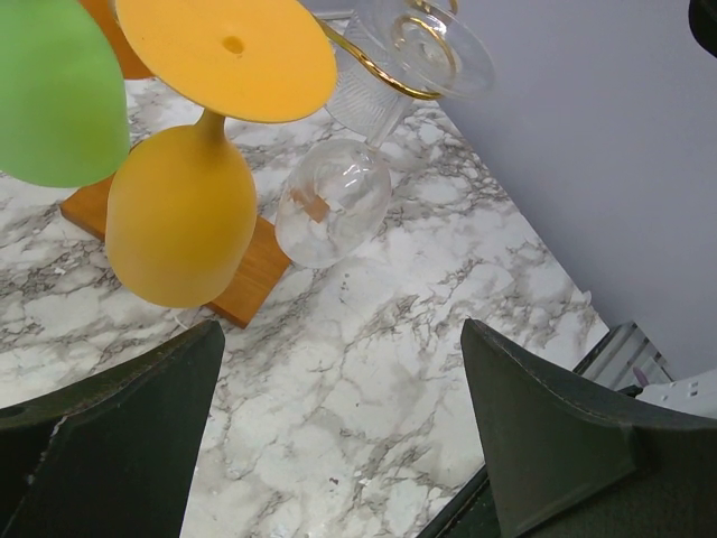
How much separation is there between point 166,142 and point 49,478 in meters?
0.163

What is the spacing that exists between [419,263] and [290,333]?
0.702ft

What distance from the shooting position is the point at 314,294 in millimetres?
513

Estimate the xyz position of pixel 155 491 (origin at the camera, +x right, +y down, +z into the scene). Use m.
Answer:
(-0.047, 0.050, 0.100)

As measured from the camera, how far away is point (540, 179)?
0.748 meters

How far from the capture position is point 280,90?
152 millimetres

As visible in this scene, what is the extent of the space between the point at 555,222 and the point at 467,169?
179 millimetres

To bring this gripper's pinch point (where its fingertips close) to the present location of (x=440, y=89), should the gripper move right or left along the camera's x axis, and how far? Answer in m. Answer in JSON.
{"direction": "right", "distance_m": 0.042}

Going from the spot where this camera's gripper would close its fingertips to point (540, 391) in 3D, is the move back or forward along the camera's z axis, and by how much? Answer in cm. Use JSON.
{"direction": "back", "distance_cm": 6.3}

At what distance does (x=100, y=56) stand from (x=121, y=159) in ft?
0.229

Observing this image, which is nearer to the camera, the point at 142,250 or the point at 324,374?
the point at 142,250

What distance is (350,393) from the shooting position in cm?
47.6

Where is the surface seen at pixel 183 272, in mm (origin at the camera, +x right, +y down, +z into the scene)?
(-94, -1, 230)

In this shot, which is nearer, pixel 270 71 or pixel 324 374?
pixel 270 71

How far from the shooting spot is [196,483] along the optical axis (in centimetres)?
38.1

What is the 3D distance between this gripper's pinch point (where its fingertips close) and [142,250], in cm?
12.8

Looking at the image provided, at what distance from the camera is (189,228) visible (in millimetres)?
209

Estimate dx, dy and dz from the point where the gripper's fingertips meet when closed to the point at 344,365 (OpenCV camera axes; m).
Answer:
(-0.013, 0.083, 0.340)

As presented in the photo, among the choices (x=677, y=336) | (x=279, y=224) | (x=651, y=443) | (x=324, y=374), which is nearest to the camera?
(x=651, y=443)

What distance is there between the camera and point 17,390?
357 millimetres

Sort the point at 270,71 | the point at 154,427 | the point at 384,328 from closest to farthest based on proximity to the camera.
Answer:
the point at 154,427 < the point at 270,71 < the point at 384,328

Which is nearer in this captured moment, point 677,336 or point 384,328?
point 384,328

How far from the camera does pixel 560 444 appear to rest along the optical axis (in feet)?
0.255

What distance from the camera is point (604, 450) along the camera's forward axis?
64 millimetres

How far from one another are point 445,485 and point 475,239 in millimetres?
355

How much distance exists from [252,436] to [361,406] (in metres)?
0.120

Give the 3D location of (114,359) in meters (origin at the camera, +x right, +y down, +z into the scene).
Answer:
(-0.226, 0.077, 0.397)
